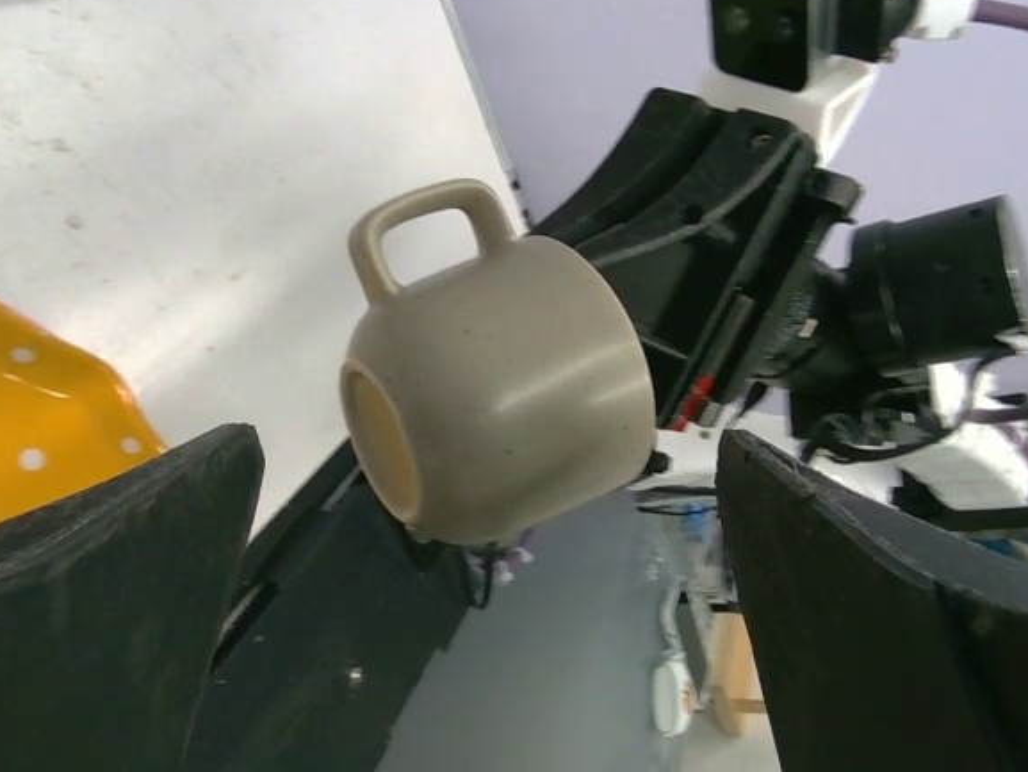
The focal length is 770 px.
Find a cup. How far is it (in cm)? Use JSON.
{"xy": [501, 387], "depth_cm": 15.5}
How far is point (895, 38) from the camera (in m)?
0.24
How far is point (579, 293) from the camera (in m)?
0.17
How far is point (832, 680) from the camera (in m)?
0.09
